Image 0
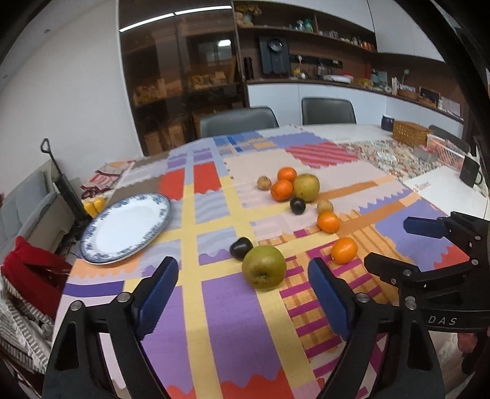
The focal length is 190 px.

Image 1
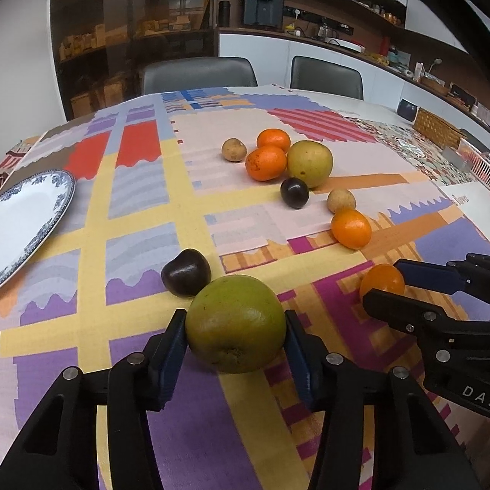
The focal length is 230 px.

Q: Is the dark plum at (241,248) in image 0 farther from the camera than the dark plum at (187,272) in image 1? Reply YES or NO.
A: YES.
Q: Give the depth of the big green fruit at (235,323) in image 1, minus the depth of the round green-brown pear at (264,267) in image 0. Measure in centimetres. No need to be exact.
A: -9 centimetres.
